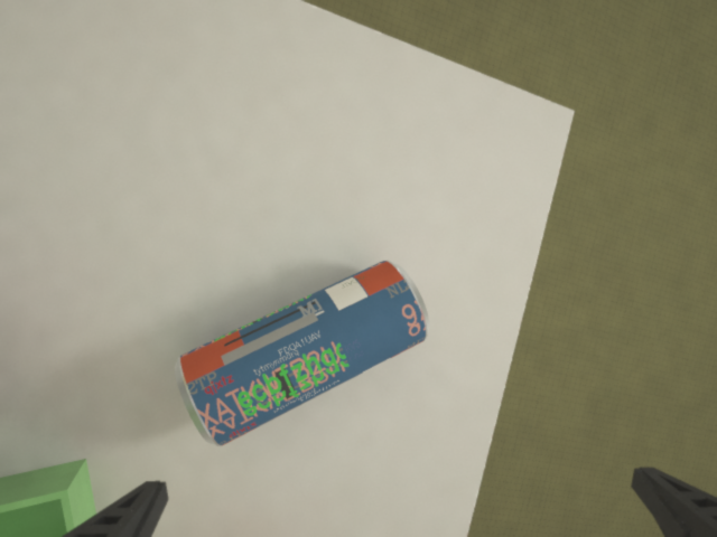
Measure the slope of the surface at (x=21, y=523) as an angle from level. 0 deg
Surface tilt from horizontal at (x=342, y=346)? 1 deg
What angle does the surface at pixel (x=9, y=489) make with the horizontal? 90 deg
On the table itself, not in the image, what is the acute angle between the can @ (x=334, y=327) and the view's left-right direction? 23 deg
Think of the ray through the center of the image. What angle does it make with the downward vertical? 16 deg
